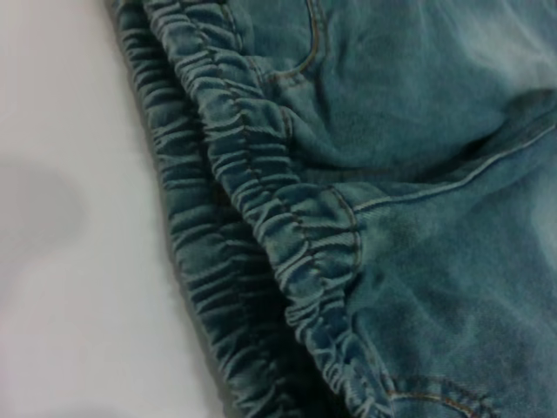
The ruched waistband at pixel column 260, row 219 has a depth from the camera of 19.4 cm.
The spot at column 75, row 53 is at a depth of 20.7 cm.
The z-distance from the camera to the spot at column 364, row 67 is 28.9 cm.
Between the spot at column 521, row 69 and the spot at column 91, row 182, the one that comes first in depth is the spot at column 91, row 182.
